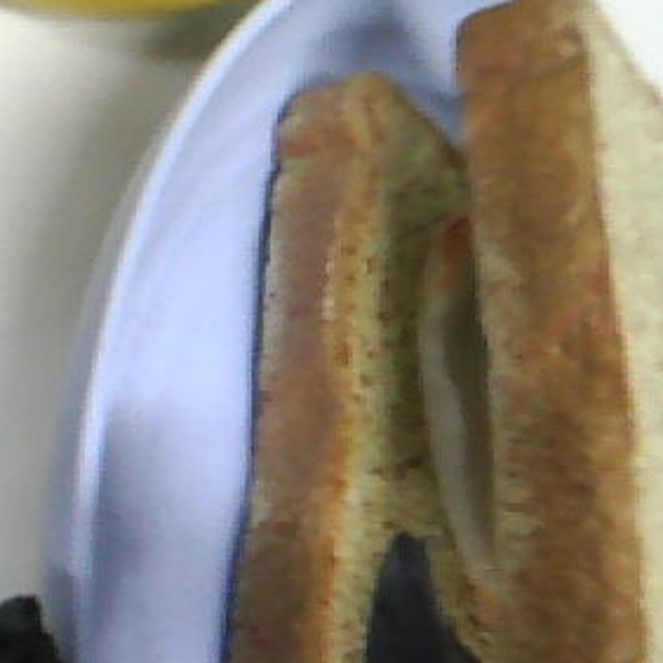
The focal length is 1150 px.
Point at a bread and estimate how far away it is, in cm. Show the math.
Location: (367, 184)
Opposite edges: (255, 436), (423, 455)
Size in pixels = √((423 − 255)² + (455 − 436)²) = 169 px
True size ≈ 2.6 cm
Depth = focal length × true size ÷ size in pixels = 1150 × 2.6 ÷ 169 = 17.7 cm
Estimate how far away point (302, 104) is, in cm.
18.3
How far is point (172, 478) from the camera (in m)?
0.17
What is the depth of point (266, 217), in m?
0.19
